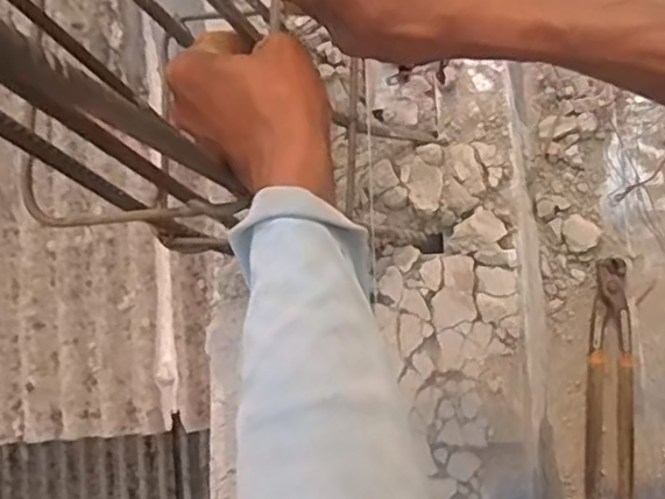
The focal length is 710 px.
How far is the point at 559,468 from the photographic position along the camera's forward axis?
0.654 m

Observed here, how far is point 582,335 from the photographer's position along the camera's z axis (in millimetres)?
661

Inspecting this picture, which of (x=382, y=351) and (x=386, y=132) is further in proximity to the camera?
(x=386, y=132)

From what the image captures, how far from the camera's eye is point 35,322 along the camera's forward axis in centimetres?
154.5

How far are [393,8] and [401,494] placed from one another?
0.748 ft

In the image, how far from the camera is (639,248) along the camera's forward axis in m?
0.656

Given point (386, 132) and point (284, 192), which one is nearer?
point (284, 192)

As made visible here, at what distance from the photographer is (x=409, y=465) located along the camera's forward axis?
1.038 ft

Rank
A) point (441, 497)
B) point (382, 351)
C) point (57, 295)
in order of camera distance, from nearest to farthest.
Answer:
point (382, 351), point (441, 497), point (57, 295)

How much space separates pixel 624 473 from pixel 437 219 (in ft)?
0.964

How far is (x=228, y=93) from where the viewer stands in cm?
38.1

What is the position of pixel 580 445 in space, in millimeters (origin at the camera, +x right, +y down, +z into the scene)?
(232, 184, 642)

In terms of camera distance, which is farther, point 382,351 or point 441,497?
point 441,497

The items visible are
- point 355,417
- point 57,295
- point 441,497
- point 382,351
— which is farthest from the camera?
point 57,295

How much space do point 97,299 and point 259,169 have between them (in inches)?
48.35

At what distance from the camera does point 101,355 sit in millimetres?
1509

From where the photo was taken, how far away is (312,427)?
29.2 centimetres

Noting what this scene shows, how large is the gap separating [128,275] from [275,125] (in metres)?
1.201

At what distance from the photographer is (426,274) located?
0.633 meters

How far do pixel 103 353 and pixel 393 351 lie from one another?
1008 millimetres

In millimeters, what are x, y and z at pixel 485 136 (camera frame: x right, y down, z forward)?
(143, -105, 641)

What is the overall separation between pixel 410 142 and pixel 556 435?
30.5 cm

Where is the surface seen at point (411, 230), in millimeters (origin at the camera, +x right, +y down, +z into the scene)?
(75, -18, 651)
